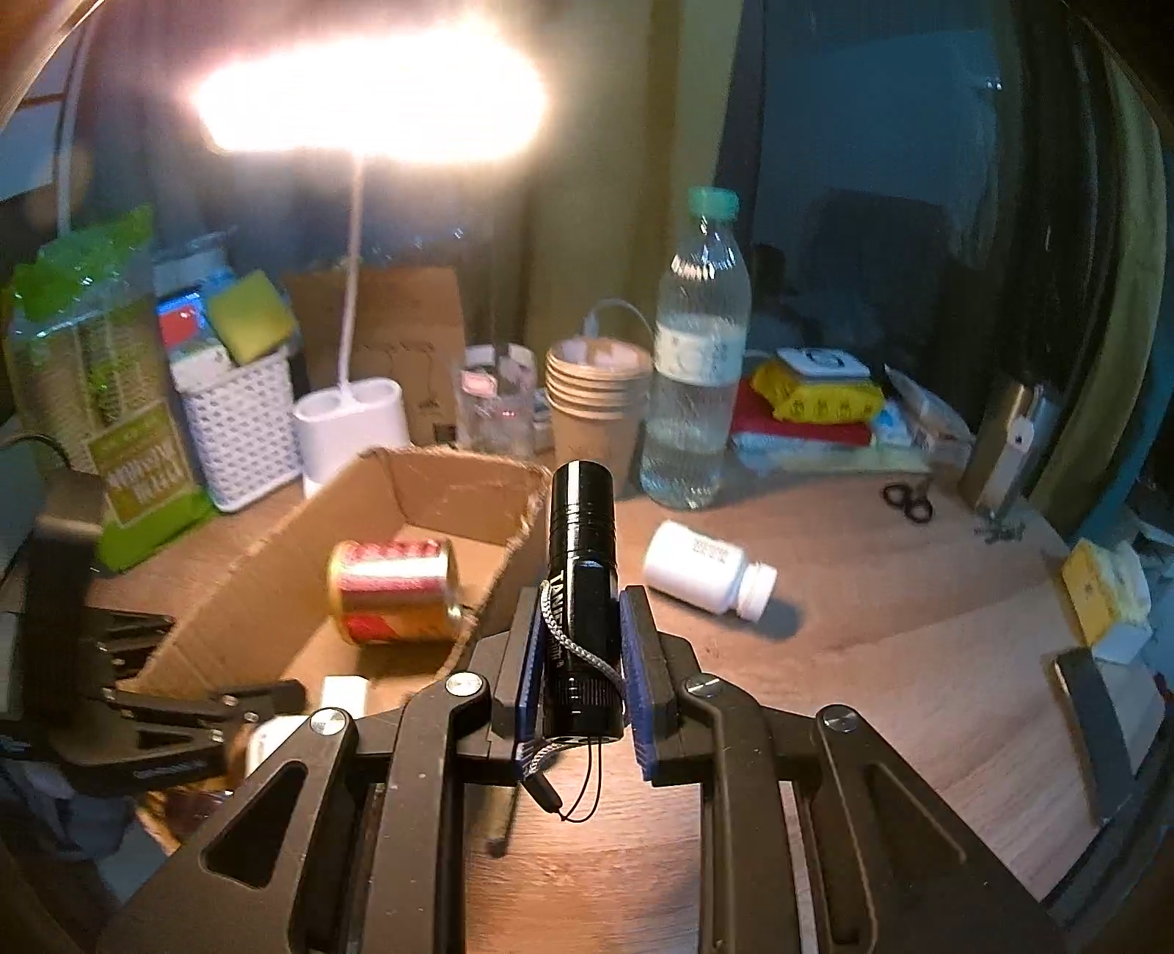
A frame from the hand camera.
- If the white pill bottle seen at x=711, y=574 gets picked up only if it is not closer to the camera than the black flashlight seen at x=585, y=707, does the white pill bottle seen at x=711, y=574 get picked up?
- Yes.
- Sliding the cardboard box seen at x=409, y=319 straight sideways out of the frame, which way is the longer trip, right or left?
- Right.
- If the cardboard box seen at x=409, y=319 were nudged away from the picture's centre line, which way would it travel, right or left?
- Left.
